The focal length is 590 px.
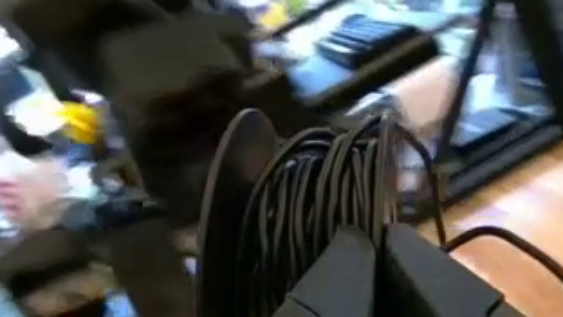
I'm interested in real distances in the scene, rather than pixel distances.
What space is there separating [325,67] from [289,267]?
115.5 centimetres

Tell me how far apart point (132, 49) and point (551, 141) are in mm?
632

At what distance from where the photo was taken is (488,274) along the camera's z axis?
0.569 meters

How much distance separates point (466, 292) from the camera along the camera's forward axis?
0.074 m

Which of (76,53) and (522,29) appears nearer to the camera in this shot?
(76,53)

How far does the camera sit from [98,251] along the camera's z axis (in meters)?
0.226

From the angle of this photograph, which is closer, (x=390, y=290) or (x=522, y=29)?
(x=390, y=290)

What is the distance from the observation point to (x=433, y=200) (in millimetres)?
714

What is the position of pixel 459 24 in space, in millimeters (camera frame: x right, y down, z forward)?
(344, -259, 1108)

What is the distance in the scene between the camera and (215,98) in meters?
0.238

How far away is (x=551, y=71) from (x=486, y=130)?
0.439 ft

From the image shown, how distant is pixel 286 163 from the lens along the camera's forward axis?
136mm

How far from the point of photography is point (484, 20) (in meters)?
0.675

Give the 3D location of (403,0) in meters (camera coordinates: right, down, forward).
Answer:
(0.722, -0.929, 3.404)

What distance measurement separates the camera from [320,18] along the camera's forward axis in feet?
11.051

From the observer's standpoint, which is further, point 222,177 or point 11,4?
point 11,4

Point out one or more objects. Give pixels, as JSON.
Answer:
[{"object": "cord", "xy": [320, 195]}]

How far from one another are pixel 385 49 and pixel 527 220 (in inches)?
22.11
